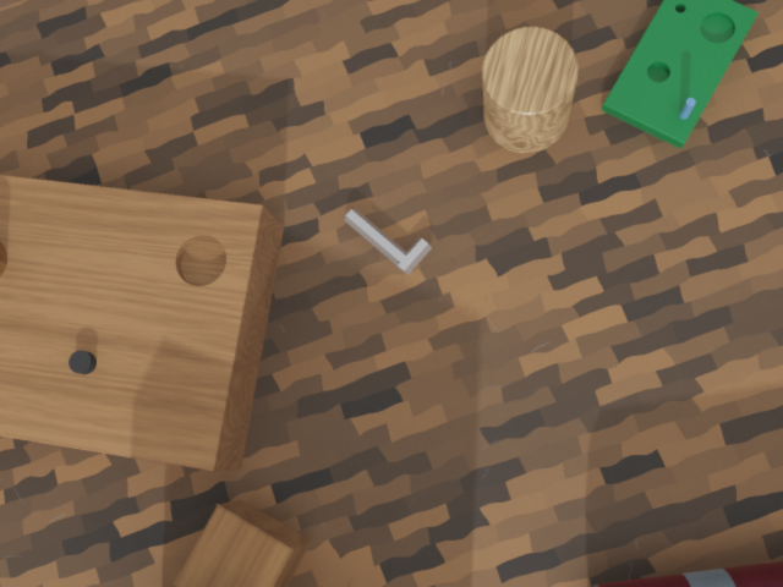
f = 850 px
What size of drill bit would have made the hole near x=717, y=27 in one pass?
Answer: 0.7 in
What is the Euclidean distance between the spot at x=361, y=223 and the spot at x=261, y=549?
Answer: 6.5 in
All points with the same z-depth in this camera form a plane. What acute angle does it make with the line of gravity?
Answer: 77°
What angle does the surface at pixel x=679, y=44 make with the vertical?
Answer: 90°
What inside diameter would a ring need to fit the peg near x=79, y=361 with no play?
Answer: 0.4 in
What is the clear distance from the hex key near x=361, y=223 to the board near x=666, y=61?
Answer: 4.5 in
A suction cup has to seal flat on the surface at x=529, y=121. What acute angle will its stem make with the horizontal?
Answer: 0°
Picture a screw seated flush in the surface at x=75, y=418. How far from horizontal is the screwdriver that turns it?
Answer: 90°
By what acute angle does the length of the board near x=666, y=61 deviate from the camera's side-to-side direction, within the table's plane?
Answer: 59°
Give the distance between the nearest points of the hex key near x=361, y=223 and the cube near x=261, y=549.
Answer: 5.4 in
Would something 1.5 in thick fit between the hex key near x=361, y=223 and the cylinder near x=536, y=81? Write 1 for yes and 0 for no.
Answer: 1
